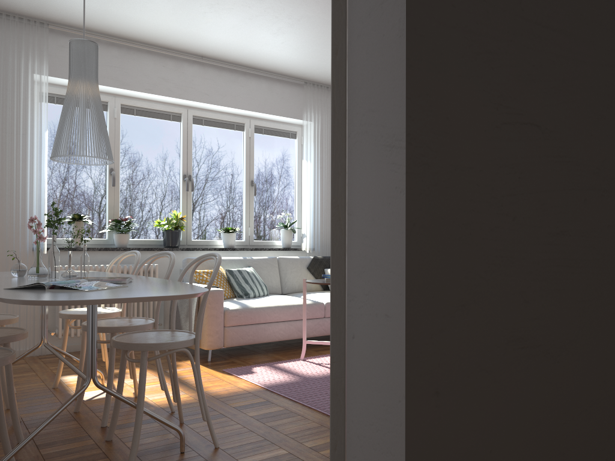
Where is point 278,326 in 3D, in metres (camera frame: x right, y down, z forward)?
(-0.26, 0.77, 4.72)

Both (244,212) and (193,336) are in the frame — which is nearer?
(193,336)

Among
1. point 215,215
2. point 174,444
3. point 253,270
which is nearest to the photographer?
point 174,444

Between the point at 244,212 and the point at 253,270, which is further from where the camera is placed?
the point at 244,212

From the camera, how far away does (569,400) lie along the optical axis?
782 millimetres

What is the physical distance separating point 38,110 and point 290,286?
289 cm

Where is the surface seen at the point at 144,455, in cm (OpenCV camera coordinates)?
(-74, 98, 242)

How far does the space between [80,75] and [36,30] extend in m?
2.54

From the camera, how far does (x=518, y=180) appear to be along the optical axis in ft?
2.33

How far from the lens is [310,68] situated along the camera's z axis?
5825mm

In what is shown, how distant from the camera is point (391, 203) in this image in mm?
605

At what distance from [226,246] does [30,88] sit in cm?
236

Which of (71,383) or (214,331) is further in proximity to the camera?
(214,331)

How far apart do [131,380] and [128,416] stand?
846 millimetres

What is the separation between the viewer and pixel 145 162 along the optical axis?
5.45m

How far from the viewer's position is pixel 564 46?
78 cm

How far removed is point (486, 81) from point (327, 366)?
146 inches

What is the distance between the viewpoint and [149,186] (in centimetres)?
547

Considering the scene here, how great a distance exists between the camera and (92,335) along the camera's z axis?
7.61 ft

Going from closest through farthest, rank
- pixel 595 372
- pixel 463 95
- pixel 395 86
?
pixel 395 86 → pixel 463 95 → pixel 595 372

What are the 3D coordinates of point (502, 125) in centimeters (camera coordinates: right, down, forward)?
(25, -15, 69)

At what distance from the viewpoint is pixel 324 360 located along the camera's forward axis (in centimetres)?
440

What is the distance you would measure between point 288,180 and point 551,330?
581cm
